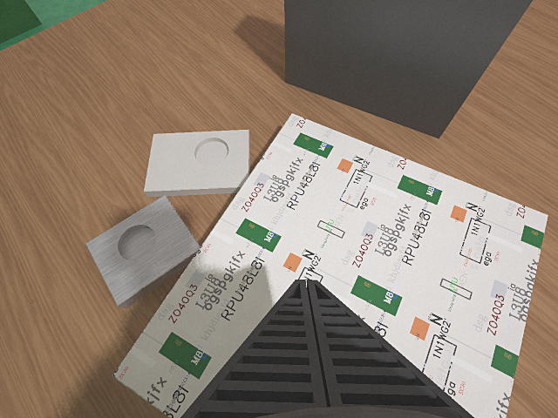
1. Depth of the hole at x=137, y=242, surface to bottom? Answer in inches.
roughly 0.2 inches
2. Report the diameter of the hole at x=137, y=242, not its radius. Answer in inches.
roughly 1.0 inches
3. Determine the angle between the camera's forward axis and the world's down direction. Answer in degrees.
roughly 26°
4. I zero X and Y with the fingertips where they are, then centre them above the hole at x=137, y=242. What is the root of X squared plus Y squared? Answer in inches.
roughly 4.8 inches
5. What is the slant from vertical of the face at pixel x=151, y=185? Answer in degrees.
roughly 89°
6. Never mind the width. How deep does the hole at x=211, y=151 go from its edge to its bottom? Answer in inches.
roughly 0.2 inches
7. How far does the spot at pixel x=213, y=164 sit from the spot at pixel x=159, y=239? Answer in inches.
roughly 2.9 inches
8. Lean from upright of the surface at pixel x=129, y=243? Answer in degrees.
roughly 90°
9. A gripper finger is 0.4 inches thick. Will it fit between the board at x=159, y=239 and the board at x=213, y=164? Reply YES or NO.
NO
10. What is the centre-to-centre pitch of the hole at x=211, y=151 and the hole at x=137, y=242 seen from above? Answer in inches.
roughly 3.6 inches
